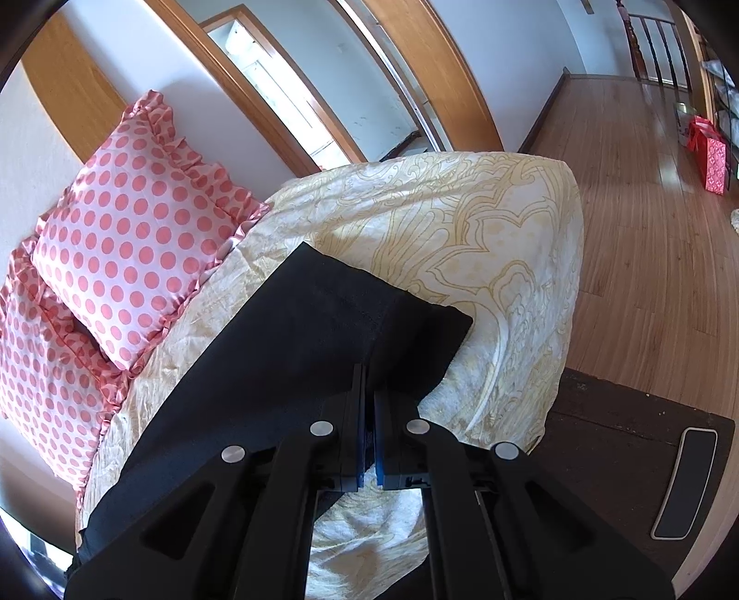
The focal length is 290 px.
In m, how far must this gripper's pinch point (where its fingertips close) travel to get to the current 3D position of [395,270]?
0.070

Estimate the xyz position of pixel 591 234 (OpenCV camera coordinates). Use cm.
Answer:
(95.4, -27.4, 90.9)

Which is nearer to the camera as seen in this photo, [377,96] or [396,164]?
[396,164]

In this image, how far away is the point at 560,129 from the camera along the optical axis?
56.28 inches

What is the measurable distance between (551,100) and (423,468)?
2947 millimetres

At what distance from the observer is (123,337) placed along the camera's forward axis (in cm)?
36.4

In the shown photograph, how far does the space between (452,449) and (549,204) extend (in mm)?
149

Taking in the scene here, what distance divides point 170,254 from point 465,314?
0.450m

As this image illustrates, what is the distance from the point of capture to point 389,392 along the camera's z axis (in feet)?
0.319

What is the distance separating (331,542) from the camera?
92 millimetres

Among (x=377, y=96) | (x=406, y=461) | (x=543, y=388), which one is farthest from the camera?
(x=377, y=96)

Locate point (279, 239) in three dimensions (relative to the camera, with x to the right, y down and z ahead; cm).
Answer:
(-10.2, -6.9, 31.6)

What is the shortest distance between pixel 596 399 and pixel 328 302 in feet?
1.152

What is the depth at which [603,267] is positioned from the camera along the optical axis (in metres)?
0.800

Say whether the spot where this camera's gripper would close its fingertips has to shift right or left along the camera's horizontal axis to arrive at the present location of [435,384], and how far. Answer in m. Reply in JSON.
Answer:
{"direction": "right", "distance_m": 0.027}

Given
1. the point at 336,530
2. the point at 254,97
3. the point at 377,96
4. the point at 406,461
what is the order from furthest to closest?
1. the point at 377,96
2. the point at 254,97
3. the point at 336,530
4. the point at 406,461

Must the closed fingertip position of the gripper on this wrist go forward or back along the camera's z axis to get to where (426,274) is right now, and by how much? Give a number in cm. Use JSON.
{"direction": "forward", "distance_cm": 2.6}

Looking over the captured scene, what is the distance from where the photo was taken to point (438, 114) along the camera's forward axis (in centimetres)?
126.7

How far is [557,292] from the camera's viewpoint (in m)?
0.159

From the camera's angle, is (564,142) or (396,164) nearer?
(396,164)

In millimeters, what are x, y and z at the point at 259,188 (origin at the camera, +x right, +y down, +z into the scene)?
(-257, -262, 609)

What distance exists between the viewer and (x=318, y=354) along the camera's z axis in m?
0.157

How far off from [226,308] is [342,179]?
0.668 ft

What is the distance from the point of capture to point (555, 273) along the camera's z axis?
0.147m

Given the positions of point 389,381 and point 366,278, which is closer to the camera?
point 389,381

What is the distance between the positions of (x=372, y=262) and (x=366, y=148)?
2540 mm

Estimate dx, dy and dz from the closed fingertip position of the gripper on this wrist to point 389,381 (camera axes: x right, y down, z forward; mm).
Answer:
(8, -3, -19)
